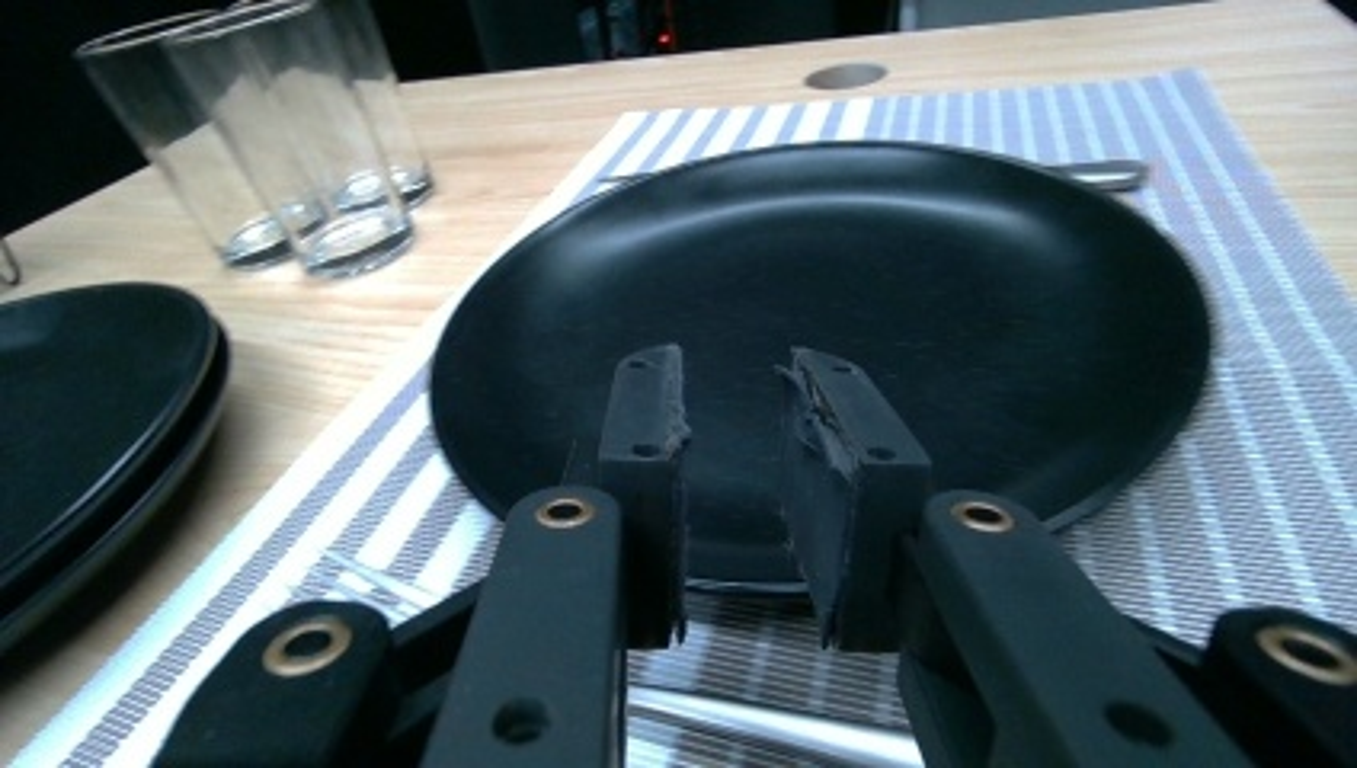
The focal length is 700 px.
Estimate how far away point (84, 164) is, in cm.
112.0
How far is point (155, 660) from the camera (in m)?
0.174
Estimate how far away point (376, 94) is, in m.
0.352
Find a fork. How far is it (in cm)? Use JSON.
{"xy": [776, 721], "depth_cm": 13.3}
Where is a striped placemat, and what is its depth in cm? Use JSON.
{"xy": [1227, 536], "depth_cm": 14.8}
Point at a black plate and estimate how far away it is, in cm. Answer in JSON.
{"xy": [929, 264], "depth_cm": 23.1}
